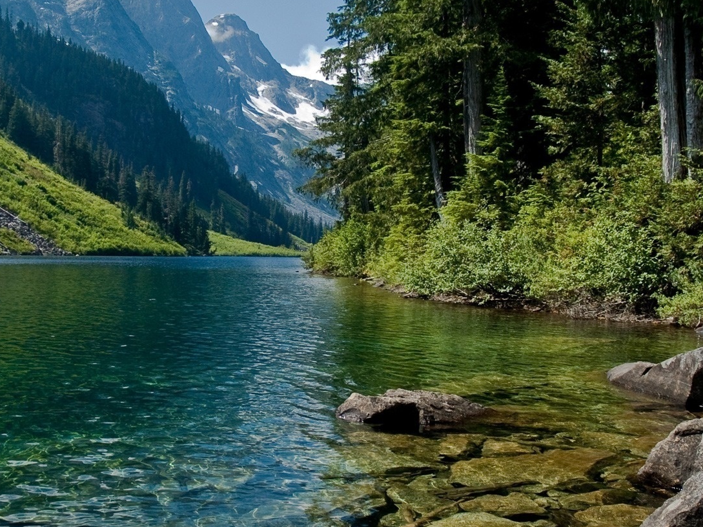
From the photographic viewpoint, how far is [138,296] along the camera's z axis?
35.8 m

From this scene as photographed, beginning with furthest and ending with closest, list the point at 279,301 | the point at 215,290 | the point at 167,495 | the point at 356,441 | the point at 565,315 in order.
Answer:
the point at 215,290
the point at 279,301
the point at 565,315
the point at 356,441
the point at 167,495

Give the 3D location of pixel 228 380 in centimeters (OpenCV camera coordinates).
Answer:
(-257, 247, 1417)

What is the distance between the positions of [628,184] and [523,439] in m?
20.2

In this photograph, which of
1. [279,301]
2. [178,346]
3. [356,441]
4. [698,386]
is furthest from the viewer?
[279,301]

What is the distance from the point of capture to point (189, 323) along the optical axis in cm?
2430

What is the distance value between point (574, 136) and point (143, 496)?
29962mm

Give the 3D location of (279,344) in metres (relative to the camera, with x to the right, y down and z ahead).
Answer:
(-2.09, 2.33, 19.55)

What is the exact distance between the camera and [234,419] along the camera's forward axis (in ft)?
36.0

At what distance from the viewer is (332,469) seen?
8583 mm

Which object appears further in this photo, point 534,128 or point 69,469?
point 534,128

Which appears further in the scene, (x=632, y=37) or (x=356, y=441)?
(x=632, y=37)

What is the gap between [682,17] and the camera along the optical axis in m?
26.1

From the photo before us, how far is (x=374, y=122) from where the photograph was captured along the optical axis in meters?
52.3

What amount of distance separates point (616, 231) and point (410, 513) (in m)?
20.1

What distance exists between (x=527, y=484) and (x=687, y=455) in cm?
182

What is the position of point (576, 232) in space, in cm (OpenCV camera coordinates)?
(885, -119, 2734)

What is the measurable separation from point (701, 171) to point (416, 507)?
20.8m

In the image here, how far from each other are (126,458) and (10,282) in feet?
126

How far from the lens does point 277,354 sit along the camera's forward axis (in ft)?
58.3

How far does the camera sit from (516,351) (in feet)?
59.2

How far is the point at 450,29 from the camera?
125ft

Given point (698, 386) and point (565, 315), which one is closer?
point (698, 386)
